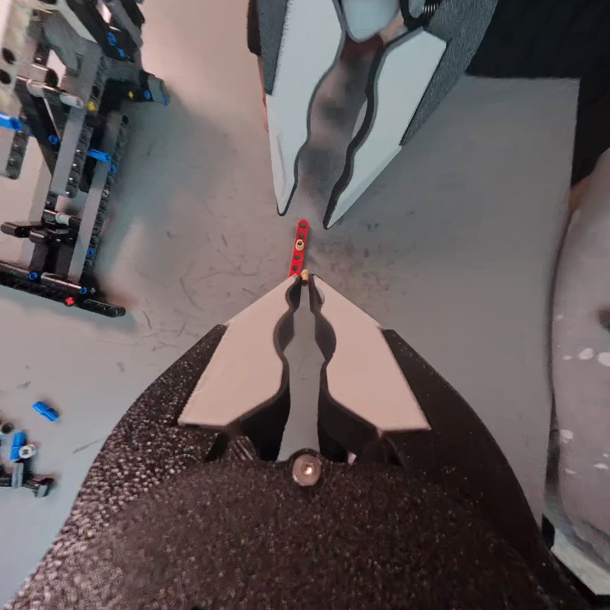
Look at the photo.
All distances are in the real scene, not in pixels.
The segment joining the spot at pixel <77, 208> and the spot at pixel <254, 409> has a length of 20.6 cm.
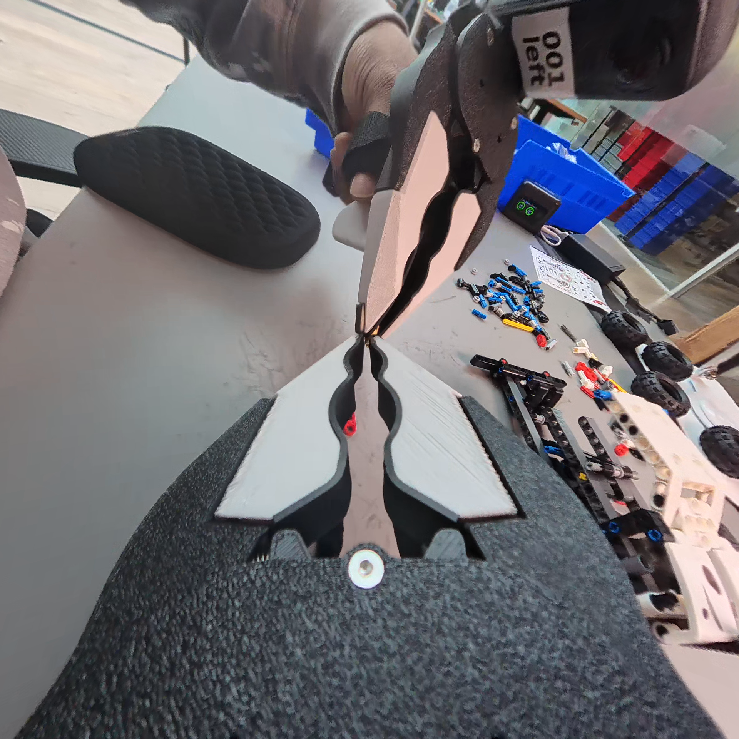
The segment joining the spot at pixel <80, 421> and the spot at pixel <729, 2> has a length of 30.0 cm.
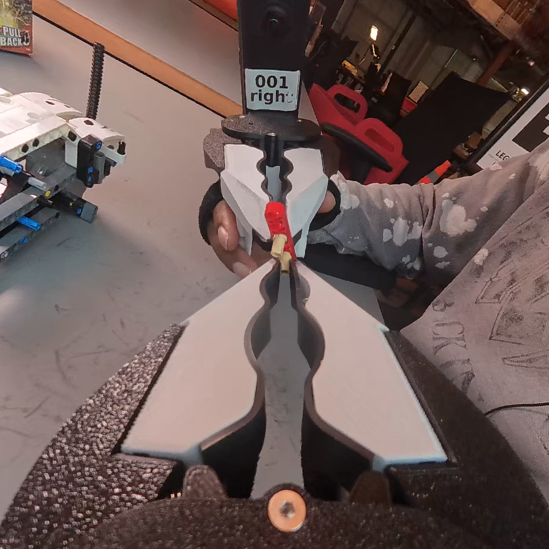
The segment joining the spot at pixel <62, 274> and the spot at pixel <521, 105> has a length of 85.6 cm.
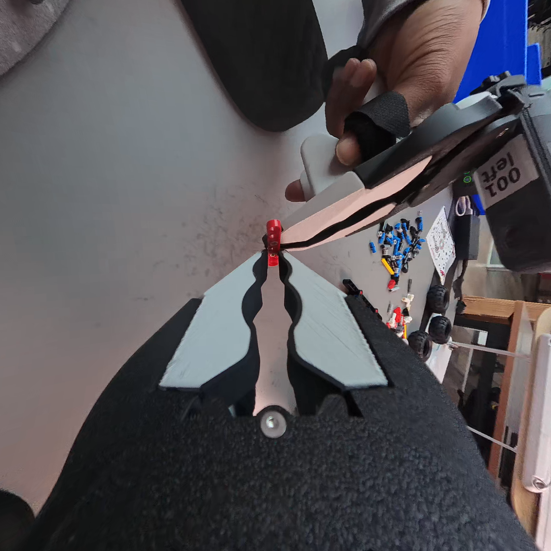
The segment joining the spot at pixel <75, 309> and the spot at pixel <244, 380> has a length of 13.3 cm.
